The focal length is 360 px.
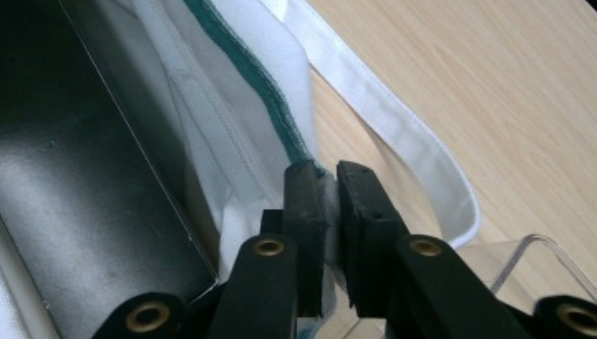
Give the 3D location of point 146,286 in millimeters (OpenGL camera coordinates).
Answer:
(-49, -37, -115)

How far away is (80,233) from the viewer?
114 millimetres

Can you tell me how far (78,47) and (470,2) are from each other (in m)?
0.274

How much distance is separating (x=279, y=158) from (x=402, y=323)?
6.6 cm

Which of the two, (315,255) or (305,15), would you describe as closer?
(315,255)

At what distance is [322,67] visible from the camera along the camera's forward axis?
0.226 metres

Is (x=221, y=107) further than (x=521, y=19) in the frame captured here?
No

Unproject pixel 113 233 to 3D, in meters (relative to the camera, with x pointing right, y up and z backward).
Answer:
(-0.060, -0.021, -0.116)

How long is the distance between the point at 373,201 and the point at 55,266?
99mm

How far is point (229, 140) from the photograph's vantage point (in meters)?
0.128

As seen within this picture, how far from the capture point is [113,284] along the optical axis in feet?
0.368

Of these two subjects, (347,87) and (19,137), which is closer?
(19,137)

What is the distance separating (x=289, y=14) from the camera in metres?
0.230

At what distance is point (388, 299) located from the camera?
0.257 ft

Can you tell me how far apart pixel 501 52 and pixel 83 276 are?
0.298 metres

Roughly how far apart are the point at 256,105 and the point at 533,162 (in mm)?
219

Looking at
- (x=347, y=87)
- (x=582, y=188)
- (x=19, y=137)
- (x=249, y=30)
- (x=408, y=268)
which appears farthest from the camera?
(x=582, y=188)

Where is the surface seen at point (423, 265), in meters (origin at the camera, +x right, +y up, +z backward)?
(0.023, -0.018, -0.067)

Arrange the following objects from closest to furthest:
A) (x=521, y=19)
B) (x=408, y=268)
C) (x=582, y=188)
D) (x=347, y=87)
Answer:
(x=408, y=268)
(x=347, y=87)
(x=582, y=188)
(x=521, y=19)

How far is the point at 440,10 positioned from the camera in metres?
0.268

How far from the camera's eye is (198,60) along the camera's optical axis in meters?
0.125

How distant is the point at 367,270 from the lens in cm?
7.8

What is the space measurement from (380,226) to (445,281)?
1.8 cm
